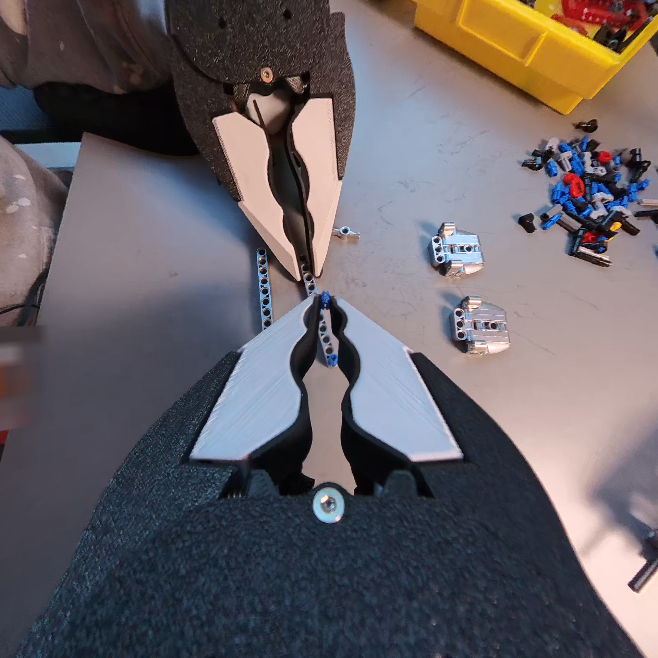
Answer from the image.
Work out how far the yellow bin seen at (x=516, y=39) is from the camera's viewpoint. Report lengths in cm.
23.9 cm
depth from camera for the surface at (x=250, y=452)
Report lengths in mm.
65 mm
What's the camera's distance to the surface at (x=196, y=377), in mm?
185 mm
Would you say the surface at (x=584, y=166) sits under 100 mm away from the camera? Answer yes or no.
no
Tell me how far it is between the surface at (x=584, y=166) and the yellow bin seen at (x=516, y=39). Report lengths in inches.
4.9 in
